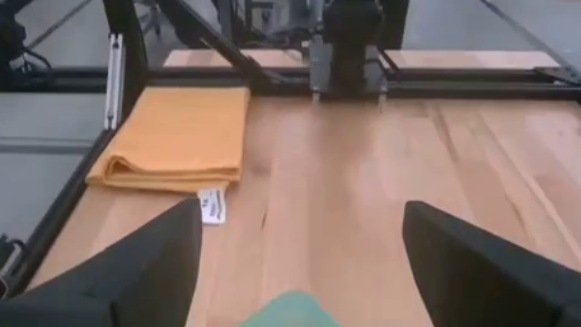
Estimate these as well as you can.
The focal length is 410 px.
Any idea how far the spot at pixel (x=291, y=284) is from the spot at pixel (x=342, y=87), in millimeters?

362 millimeters

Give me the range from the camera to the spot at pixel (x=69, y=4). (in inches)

123.9 inches

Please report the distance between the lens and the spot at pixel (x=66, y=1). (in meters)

3.136 meters

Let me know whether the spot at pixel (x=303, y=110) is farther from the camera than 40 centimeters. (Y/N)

Y

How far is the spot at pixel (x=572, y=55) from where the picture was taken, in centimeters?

285.0 centimeters

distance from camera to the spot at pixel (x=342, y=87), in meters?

0.663 meters

